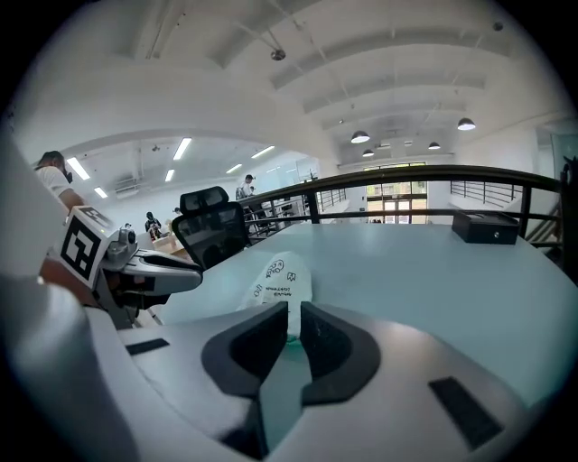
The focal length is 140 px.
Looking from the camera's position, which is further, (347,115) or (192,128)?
(347,115)

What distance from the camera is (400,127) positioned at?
133.45 inches

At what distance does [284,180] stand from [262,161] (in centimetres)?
138.7

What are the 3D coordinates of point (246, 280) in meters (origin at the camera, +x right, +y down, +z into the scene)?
(-0.130, 0.134, 0.377)

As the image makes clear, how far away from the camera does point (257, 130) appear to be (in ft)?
7.94

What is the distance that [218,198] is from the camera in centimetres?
93.0

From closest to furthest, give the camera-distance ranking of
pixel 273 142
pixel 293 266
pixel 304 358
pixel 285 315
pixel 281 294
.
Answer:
pixel 285 315 → pixel 304 358 → pixel 281 294 → pixel 293 266 → pixel 273 142

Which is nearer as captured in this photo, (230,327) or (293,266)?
(230,327)

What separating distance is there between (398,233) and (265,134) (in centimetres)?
322.3

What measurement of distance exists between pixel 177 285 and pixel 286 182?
18.448 ft

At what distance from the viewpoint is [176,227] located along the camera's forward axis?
0.72 m

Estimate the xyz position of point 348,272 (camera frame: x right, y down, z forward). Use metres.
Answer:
(0.145, 0.098, 0.323)

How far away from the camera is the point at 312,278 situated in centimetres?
33.2

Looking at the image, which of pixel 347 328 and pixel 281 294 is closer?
pixel 347 328

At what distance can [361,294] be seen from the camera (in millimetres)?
244

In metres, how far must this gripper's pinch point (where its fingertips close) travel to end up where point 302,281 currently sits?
0.16

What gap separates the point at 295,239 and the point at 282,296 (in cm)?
41.9

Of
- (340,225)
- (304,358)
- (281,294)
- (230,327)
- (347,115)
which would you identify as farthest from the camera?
(347,115)

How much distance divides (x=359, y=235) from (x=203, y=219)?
951 mm

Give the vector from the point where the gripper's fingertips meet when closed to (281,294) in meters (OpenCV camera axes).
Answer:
(-0.010, 0.055, 0.125)

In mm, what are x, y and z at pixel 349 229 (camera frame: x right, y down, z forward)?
(282, -23, 630)

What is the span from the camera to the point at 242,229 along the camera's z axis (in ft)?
3.42

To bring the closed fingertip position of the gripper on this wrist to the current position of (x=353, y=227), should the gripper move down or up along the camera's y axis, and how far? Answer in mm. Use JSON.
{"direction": "up", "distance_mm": 85}

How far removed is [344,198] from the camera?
6138mm

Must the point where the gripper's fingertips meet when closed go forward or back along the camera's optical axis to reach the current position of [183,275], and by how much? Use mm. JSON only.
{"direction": "forward", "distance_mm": 39}

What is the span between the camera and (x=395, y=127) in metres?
3.49

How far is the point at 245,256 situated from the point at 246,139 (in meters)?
2.77
